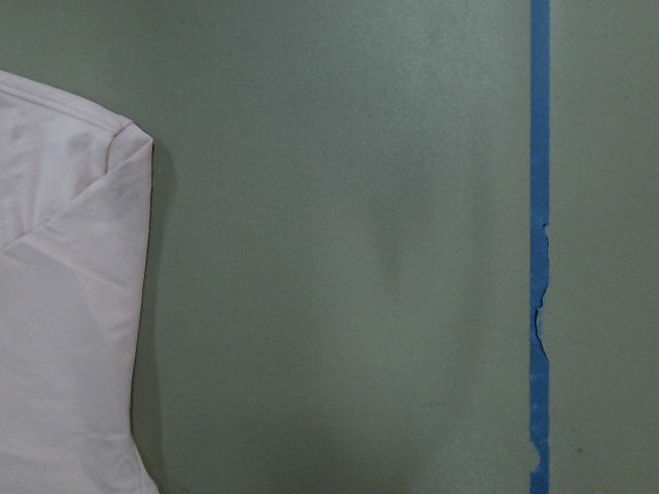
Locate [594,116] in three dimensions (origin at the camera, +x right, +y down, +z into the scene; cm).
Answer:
(13.9, -6.8, 25.0)

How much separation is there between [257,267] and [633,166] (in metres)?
0.205

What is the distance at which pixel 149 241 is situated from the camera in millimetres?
256

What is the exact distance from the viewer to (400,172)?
25.2cm

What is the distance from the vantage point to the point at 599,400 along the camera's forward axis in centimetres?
24.8

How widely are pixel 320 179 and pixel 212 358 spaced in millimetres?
112

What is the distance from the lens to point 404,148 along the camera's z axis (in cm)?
25.3

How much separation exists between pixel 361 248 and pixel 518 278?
0.274 feet

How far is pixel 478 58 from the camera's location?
0.252 meters

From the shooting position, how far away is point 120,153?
252 mm

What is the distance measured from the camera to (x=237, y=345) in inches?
9.97

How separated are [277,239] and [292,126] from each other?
0.061 metres

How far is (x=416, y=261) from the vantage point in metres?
0.251

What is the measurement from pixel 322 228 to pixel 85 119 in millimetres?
139

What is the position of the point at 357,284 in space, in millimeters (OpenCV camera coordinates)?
(14, 21, 252)

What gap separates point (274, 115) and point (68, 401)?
18.3cm

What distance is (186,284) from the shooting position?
0.255m

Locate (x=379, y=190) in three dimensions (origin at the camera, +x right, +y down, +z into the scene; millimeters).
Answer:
(26, -29, 253)
